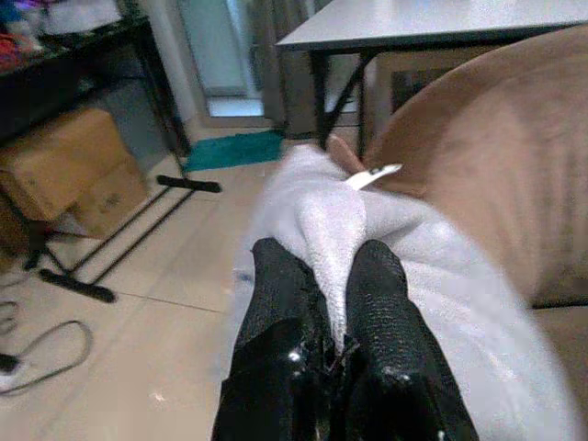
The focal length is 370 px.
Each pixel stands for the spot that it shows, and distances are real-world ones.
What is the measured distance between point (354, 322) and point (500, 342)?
0.080 metres

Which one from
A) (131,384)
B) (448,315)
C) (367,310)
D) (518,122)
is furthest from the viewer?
(131,384)

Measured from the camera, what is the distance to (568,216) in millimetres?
493

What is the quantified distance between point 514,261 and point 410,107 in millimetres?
248

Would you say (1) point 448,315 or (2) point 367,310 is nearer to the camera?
(2) point 367,310

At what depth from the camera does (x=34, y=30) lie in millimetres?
1268

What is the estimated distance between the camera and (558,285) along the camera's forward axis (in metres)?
0.543

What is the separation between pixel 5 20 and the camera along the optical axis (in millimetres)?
1110

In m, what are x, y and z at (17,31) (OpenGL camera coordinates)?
(-0.874, 0.587, -1.156)

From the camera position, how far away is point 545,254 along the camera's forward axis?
1.680ft

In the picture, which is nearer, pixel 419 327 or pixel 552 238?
pixel 419 327

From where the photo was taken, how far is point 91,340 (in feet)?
3.560

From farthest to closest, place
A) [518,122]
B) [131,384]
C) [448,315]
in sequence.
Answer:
1. [131,384]
2. [518,122]
3. [448,315]

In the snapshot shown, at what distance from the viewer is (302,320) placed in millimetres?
61

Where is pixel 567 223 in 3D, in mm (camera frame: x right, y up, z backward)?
(364, -7, -497)

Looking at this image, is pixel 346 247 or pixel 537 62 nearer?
pixel 346 247

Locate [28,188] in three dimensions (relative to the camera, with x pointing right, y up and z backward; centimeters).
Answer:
(-85.5, 9.5, -117.5)

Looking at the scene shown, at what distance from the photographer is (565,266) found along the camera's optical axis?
0.524 meters

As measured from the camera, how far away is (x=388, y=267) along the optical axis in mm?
72

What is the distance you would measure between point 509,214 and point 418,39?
355 millimetres

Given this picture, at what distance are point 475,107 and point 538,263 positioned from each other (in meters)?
0.237

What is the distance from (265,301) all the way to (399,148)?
41.9cm

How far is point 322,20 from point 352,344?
3.034ft
